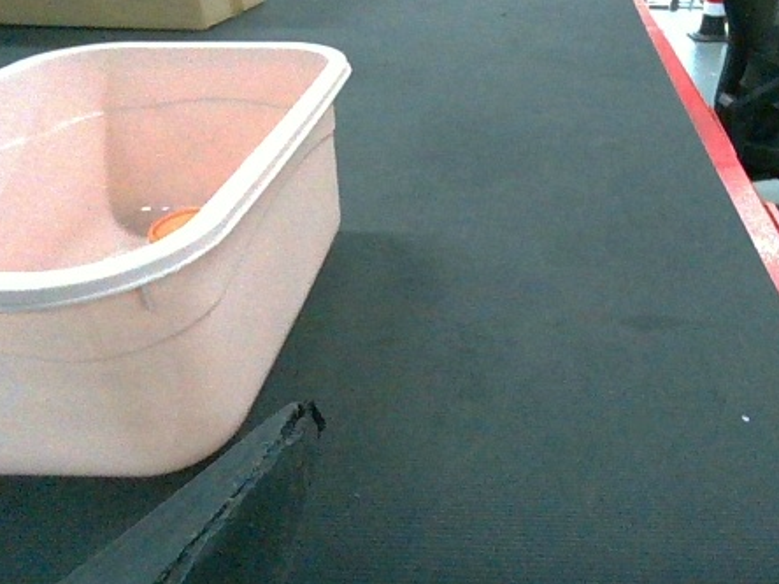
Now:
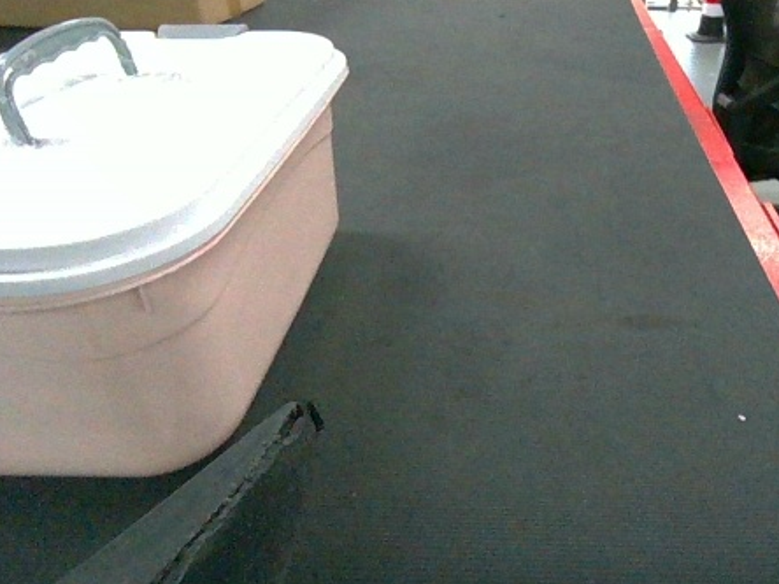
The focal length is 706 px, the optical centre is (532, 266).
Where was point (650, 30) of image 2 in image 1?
[651, 29]
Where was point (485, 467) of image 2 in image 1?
[487, 468]
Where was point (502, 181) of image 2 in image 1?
[504, 180]
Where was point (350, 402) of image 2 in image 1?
[352, 402]
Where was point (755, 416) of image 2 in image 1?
[759, 417]
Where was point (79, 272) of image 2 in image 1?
[82, 272]
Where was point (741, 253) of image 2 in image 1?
[744, 253]
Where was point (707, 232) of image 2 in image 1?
[710, 232]
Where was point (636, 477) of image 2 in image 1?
[639, 478]
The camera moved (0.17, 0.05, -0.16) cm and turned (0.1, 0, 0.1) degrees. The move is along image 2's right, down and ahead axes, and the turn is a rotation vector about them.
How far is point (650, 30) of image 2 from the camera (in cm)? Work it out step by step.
Match in image 1: (651, 29)
Lens distortion: small
Corrected for the turn = (651, 29) rotated by (-0.1, 0, -0.1) degrees = (651, 30)
Shift in x = 651 − 650 = 1 px, too small to triangulate
Depth ≈ 121.8 cm
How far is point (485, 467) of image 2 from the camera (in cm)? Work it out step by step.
Match in image 1: (487, 468)
Lens distortion: small
Corrected for the turn = (487, 468) rotated by (-0.1, 0, -0.1) degrees = (487, 469)
Shift in x = 487 − 485 = 2 px, too small to triangulate
Depth ≈ 37.6 cm
